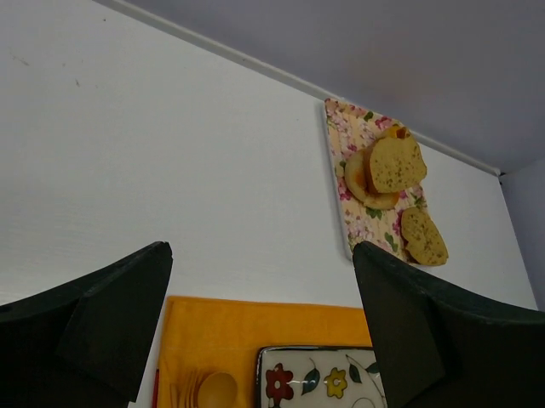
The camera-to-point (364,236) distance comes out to 20.3 inches.
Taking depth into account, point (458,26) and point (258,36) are 12.2 inches apart.
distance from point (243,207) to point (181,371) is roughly 7.8 inches
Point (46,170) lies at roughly 13.0 inches from the camera.
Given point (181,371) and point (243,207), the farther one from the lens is point (243,207).
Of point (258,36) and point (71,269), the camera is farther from point (258,36).
